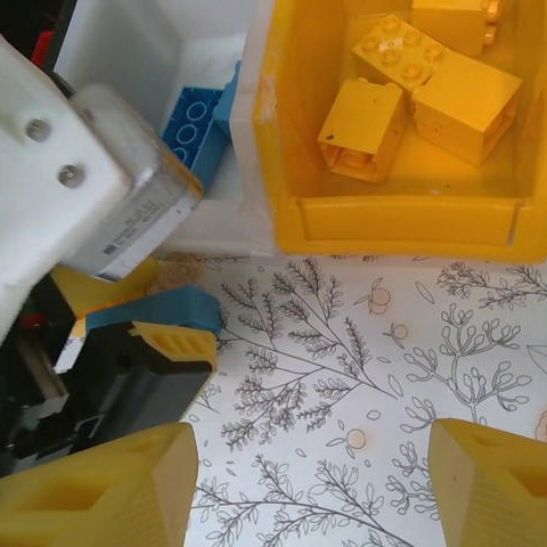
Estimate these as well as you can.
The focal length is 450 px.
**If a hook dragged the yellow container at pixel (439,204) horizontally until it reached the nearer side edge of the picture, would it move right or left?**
right

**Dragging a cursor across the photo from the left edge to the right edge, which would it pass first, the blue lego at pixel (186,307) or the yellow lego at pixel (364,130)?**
the blue lego

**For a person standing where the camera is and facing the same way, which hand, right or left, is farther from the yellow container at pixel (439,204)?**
left

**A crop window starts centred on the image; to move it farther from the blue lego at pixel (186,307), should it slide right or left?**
right

